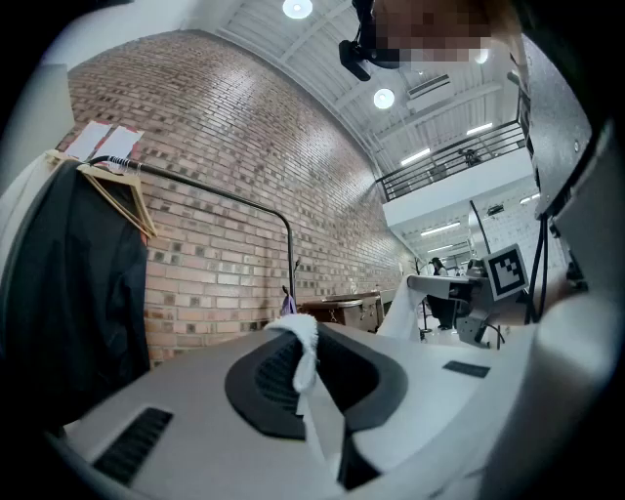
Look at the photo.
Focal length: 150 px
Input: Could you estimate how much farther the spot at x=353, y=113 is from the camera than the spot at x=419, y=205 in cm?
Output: 52 cm.
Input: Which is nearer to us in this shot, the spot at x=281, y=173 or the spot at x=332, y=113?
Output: The spot at x=281, y=173.
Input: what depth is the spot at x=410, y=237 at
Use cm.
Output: 470 cm.
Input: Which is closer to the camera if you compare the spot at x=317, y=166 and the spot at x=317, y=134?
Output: The spot at x=317, y=166.
